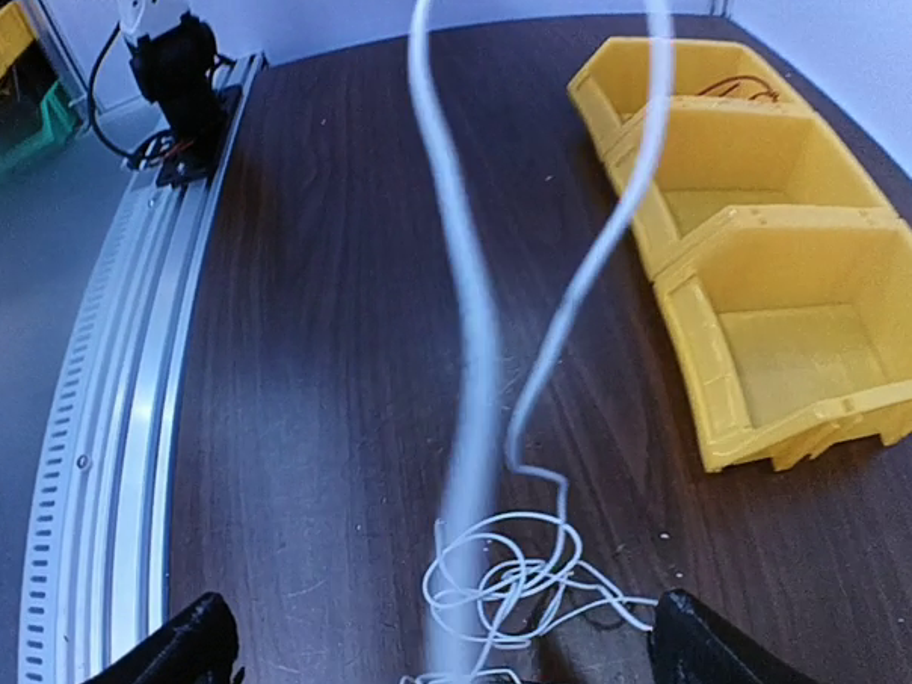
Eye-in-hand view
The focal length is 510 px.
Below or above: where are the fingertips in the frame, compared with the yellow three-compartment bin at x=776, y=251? below
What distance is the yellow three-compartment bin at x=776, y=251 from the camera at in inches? around 9.7 inches
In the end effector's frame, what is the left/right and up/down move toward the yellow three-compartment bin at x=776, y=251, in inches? 7.7 inches to the right; 1.7 inches up
